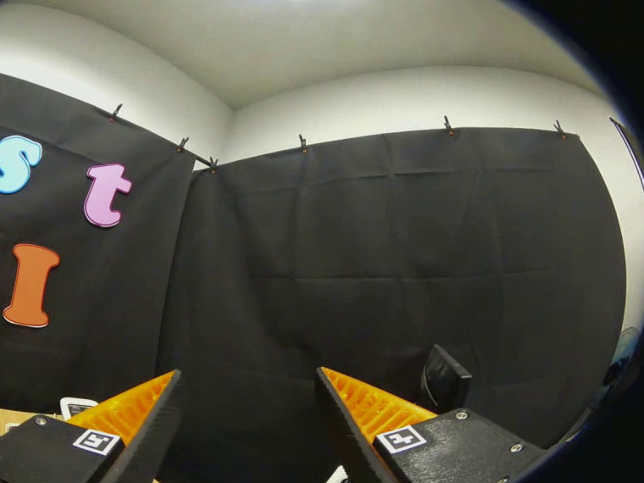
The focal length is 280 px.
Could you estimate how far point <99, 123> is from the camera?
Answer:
About 0.657 meters.
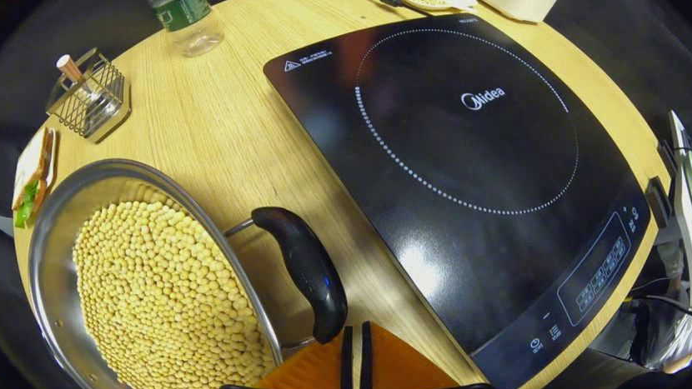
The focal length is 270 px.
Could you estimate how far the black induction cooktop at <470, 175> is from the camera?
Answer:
About 0.150 meters.
